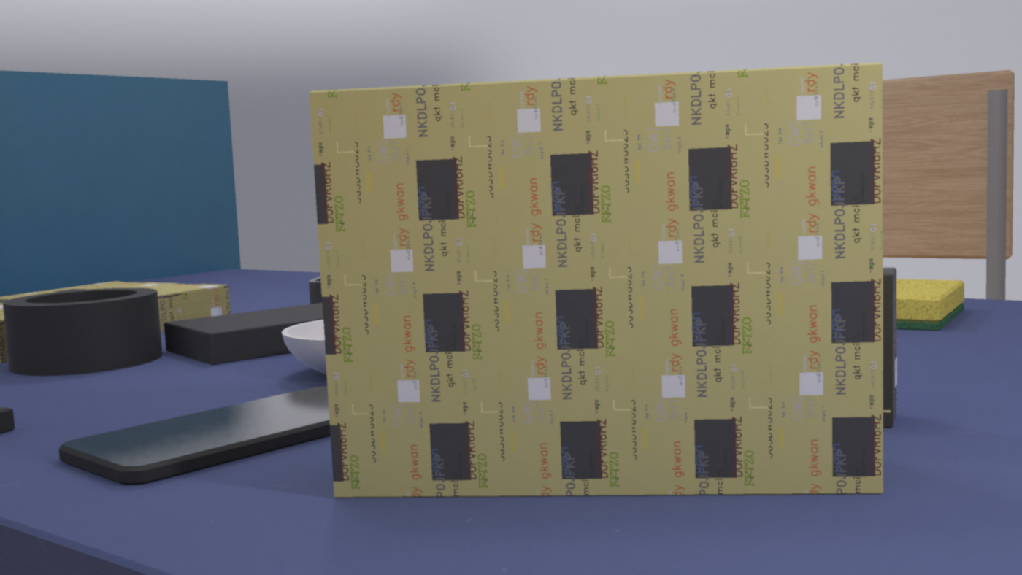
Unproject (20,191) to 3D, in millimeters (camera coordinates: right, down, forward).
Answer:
(-582, -114, 1260)

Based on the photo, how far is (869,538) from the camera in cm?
35.4

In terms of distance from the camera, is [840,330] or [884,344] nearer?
[840,330]

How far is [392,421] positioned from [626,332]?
3.86 inches

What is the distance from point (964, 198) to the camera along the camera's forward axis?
1673mm

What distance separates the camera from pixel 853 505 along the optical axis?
388 millimetres

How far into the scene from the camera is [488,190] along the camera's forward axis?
401 millimetres

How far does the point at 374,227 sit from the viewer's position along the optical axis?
407 mm

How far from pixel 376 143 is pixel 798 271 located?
0.165 m

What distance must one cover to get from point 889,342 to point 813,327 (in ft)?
0.372

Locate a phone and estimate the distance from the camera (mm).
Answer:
(202, 438), 494 mm

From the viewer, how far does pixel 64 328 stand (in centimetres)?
71.7

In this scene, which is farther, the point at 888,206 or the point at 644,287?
the point at 888,206

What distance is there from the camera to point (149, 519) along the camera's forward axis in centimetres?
40.6

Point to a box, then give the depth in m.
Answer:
(604, 284), 0.400 m

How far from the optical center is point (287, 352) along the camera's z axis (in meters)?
0.769

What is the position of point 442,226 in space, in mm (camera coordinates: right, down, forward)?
(-26, -23, 404)

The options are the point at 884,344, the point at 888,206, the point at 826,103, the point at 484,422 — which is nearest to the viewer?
the point at 826,103

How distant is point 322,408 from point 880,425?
281 mm
